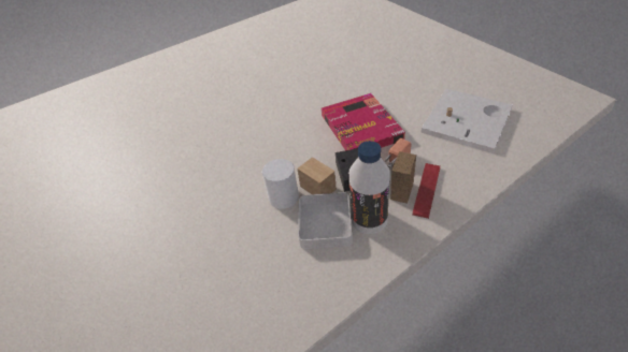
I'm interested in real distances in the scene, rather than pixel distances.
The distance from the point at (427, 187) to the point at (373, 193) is 150 mm.
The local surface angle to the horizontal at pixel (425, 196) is 0°.
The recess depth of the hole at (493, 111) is 10 mm.
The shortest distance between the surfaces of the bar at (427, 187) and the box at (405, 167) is 11 mm.
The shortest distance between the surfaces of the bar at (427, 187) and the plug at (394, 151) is 35 mm.
